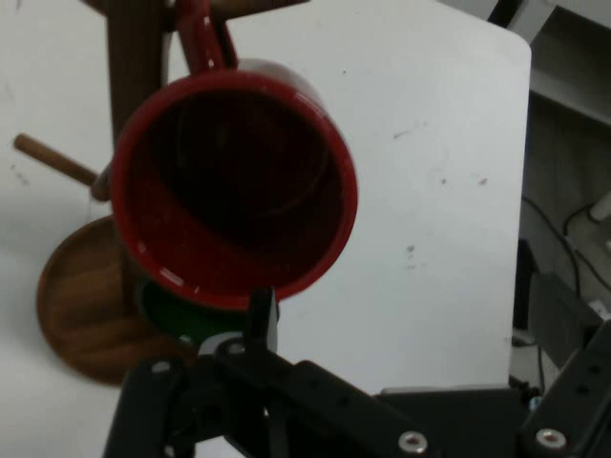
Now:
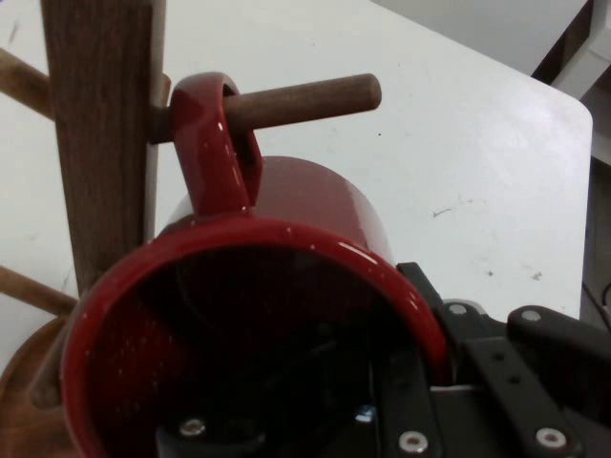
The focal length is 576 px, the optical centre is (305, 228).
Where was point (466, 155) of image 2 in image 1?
[421, 87]
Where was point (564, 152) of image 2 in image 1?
[507, 82]
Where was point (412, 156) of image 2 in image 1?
[375, 89]
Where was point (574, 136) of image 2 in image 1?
[515, 69]
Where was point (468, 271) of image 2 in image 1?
[425, 180]
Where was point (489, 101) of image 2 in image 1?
[440, 41]
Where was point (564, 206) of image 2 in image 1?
[506, 126]
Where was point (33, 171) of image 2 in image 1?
[54, 110]
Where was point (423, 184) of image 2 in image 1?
[385, 112]
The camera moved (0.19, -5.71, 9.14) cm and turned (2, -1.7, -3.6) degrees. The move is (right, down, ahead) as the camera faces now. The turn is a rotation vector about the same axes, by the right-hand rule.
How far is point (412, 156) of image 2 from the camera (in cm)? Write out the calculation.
Match in image 1: (375, 89)
Lens distortion: small
Corrected for the turn = (375, 89) rotated by (-2, 1.7, 3.6) degrees = (400, 115)
Shift in y = 115 − 156 = -41 px
Pixels from centre = 115 − 228 = -113 px
Depth = (focal length × move down − pixels from centre × move ahead) / shift = (576 × (-5.71) − (-113) × 9.14) / (-41) = (-3288.96 − (-1032.82)) / (-41) = -2256.14 / (-41) = 55.0 cm
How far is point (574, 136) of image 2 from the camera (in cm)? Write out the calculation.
Match in image 1: (515, 69)
Lens distortion: small
Corrected for the turn = (515, 69) rotated by (-2, 1.7, 3.6) degrees = (542, 103)
Shift in y = 103 − 136 = -33 px
Pixels from centre = 103 − 228 = -125 px
Depth = (focal length × move down − pixels from centre × move ahead) / shift = (576 × (-5.71) − (-125) × 9.14) / (-33) = (-3288.96 − (-1142.5)) / (-33) = -2146.46 / (-33) = 65.0 cm
